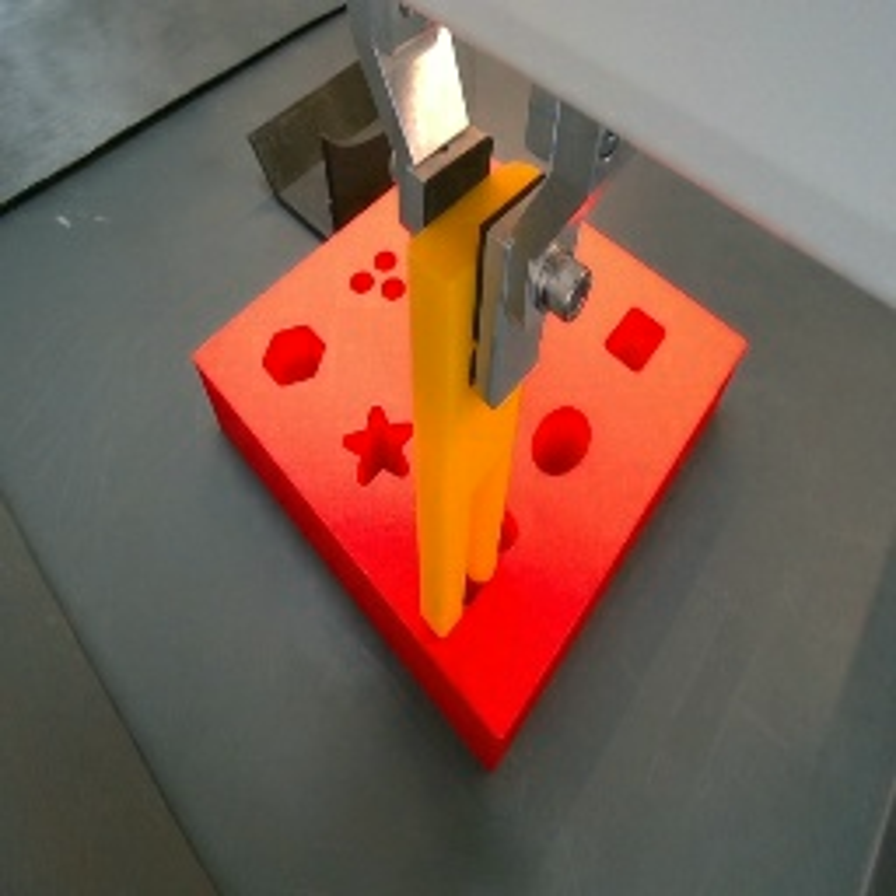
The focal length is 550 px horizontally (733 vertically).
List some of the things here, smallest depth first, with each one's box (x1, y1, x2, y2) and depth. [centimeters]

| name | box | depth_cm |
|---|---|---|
| red shape sorter block | [196, 192, 746, 766] | 30.2 |
| dark metal bracket | [248, 63, 392, 238] | 37.0 |

